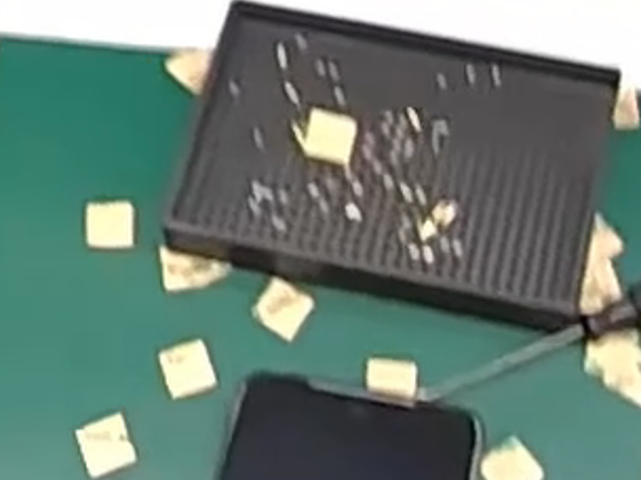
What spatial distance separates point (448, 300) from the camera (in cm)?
45.7

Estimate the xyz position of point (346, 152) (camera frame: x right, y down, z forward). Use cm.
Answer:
(0.9, -2.9, 46.6)

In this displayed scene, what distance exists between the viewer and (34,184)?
0.49 metres

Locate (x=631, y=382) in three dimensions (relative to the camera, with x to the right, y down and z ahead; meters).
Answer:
(0.098, 0.045, 0.445)

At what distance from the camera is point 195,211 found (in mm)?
461

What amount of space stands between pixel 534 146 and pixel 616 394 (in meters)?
0.09

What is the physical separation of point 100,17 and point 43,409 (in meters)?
0.15

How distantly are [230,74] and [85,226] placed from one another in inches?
2.83

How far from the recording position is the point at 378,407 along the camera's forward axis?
43.3 cm

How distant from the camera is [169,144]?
19.08 inches

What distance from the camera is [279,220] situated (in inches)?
18.11

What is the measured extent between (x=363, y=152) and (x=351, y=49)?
3.9cm

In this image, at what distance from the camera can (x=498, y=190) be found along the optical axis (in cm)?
46.0

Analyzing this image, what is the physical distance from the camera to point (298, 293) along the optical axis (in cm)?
46.5

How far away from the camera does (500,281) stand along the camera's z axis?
448mm

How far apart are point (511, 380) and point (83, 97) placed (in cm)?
18.1

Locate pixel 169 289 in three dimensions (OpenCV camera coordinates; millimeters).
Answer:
(-50, 16, 468)

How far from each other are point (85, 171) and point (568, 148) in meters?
0.17
